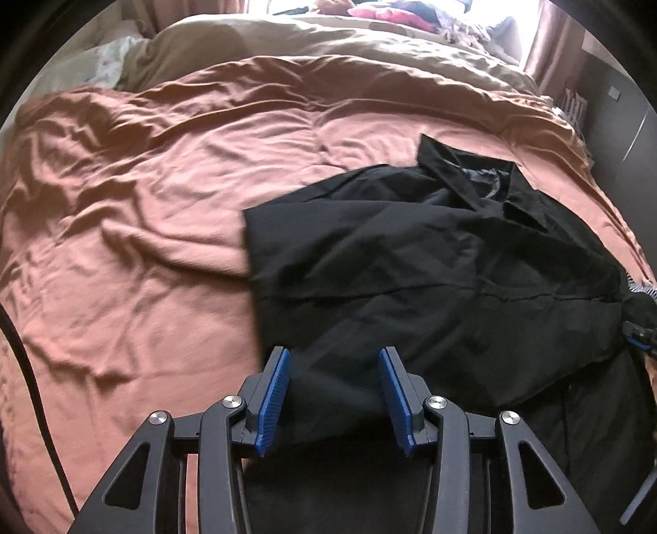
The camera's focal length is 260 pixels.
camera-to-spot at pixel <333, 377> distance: 12 cm
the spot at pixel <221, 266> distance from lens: 18 cm
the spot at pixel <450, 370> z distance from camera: 12 cm
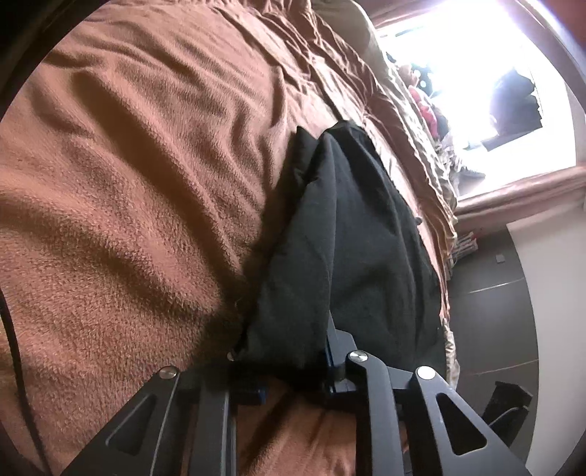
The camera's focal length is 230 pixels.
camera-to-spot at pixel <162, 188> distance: 10 cm
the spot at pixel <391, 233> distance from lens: 22 cm
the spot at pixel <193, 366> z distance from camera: 9 cm
